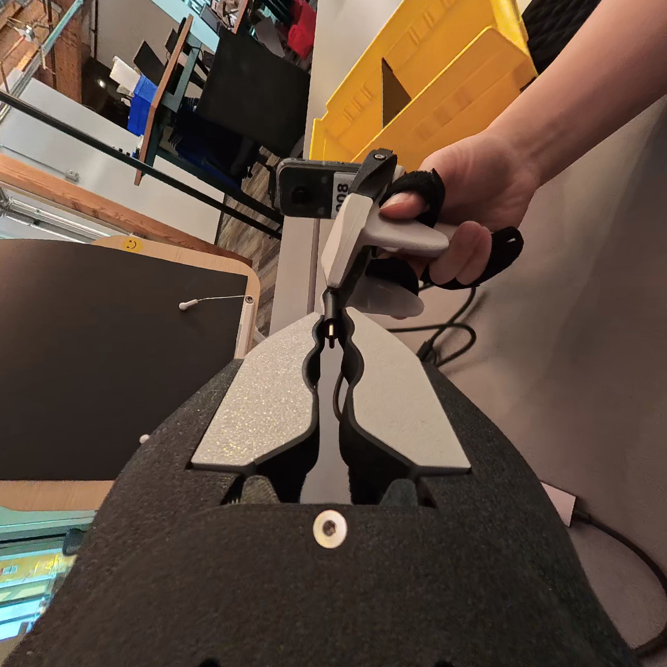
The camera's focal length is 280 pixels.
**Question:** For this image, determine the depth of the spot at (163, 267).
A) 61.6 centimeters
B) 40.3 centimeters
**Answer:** B

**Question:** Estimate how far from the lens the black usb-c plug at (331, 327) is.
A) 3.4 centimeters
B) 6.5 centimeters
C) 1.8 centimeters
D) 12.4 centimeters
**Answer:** D

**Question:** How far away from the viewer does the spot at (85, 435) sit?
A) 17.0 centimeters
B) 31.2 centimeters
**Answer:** B

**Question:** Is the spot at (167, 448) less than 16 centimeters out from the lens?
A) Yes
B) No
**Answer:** A

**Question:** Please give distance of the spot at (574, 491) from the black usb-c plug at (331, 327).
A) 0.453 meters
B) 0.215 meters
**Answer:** B

